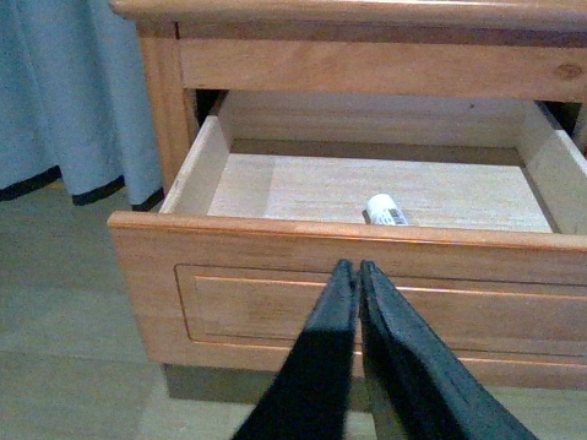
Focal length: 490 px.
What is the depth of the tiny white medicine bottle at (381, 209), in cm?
47.6
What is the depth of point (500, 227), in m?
0.46
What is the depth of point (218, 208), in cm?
48.2
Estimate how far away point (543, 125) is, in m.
0.50
